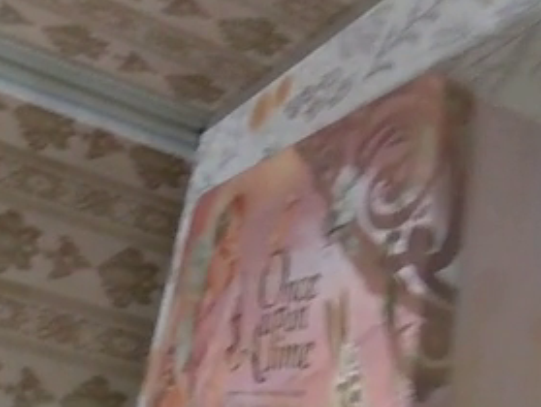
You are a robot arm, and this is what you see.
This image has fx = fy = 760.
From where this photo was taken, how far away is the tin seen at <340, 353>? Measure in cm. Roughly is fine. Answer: About 28 centimeters.
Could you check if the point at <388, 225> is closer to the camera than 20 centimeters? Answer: Nope.
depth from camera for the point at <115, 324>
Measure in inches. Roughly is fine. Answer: About 32 inches.
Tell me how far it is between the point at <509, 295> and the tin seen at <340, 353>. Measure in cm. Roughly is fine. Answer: About 6 centimeters.
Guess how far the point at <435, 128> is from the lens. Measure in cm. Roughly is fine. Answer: About 27 centimeters.
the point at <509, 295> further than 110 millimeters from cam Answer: Yep.
